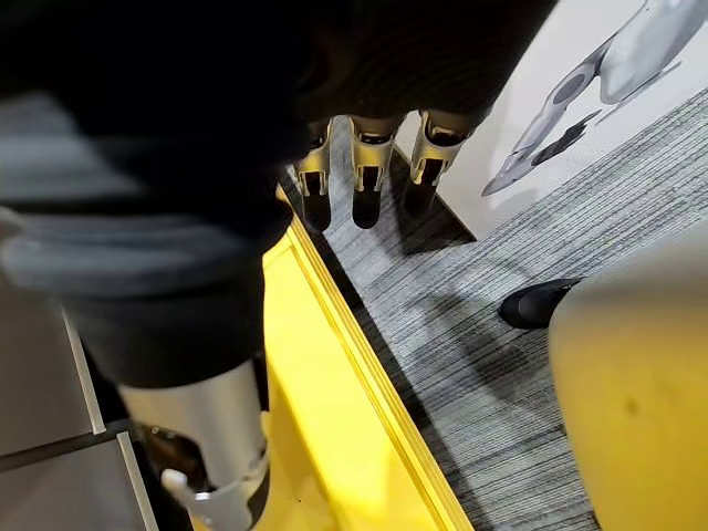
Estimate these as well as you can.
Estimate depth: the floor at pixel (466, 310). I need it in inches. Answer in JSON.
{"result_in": 22.5}
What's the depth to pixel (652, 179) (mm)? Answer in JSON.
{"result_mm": 443}
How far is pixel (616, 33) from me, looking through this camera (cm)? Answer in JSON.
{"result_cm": 25.6}
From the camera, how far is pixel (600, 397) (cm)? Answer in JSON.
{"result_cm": 14.1}
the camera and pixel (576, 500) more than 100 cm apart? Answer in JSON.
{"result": false}
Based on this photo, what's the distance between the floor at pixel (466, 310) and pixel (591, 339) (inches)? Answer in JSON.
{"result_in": 17.1}
